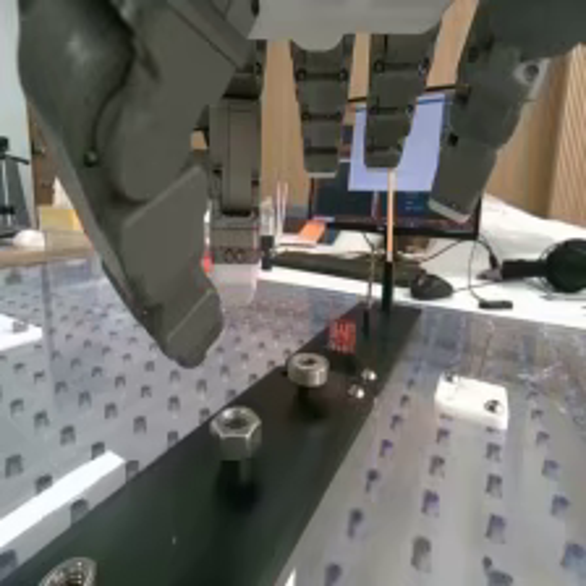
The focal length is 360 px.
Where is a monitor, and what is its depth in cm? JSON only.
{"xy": [357, 197], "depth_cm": 114.7}
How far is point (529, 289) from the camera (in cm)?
88.1
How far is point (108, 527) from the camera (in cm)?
12.4
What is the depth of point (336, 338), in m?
0.259
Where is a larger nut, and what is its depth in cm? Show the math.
Pixel: (239, 430)
Endpoints: (213, 432), (260, 432)
Apparent size = 260 − 213 = 47 px
Actual size ≈ 1.9 cm
Distance from the camera = focal length × actual size ÷ apparent size = 360 × 1.9 ÷ 47 = 14.6 cm
